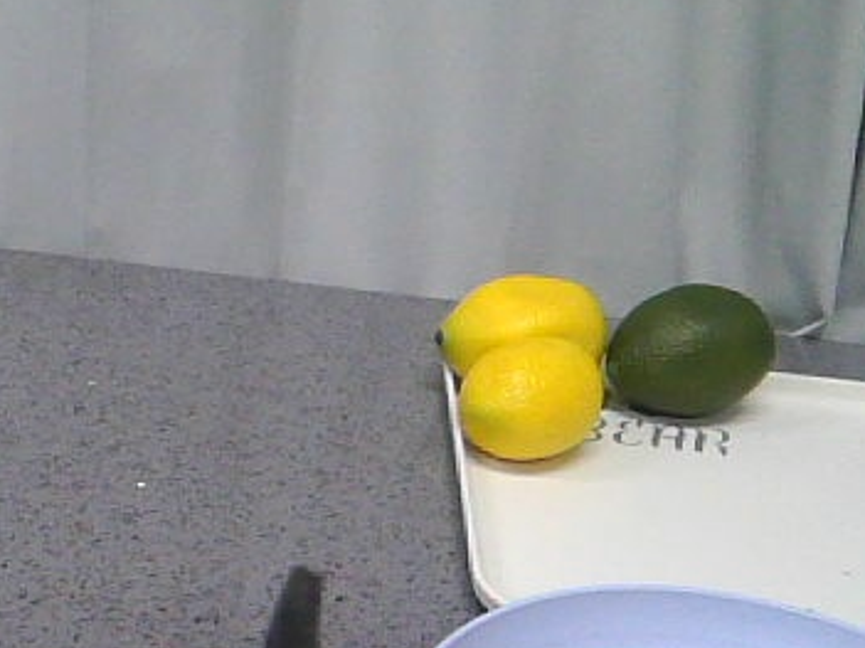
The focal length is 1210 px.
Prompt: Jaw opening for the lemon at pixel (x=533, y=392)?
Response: Best guess: 6.6cm.

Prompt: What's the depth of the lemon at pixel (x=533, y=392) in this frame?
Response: The depth is 54.2cm.

